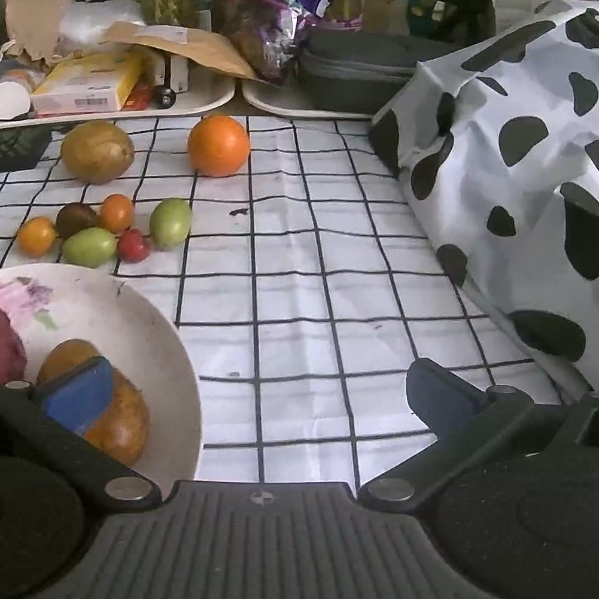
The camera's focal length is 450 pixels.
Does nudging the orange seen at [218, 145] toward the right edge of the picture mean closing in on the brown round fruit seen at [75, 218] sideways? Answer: no
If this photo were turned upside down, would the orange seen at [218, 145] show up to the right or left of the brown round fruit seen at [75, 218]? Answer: left
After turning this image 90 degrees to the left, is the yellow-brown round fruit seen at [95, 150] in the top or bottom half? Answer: bottom
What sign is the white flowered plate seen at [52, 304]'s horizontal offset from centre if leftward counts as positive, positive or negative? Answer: positive
